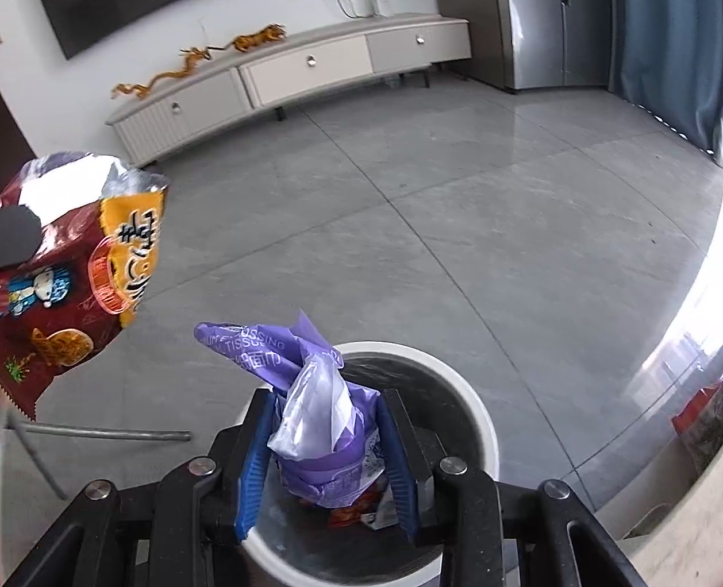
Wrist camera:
[request] how far away is the surface at (488, 203) from the camera in this shot
Use a full sentence.
[reply] Measured from the camera, the surface at (488, 203) is 90.5 centimeters away.
[request] Where along the depth axis is the surface at (345, 287), counting from the camera? Use a full sentence.
[reply] Along the camera's viewing axis, the surface at (345, 287) is 77.9 centimeters out.
[request] the depth at the surface at (433, 24)? Tell me briefly.
[reply] The surface at (433, 24) is at a depth of 135.9 centimeters.
[request] Can you tell how far the surface at (414, 180) is from the camera? Use a full sentence.
[reply] The estimated depth of the surface at (414, 180) from the camera is 102.4 centimeters.
[request] Does the surface at (474, 460) or the surface at (88, 70) sit farther from the camera? Use a full sentence.
[reply] As for the surface at (474, 460) and the surface at (88, 70), the farther away is the surface at (88, 70).
[request] Checking: how far is the surface at (345, 287) from the surface at (88, 70)? Use a full sentence.
[reply] A string stretched from the surface at (345, 287) to the surface at (88, 70) would measure 171.8 centimeters.
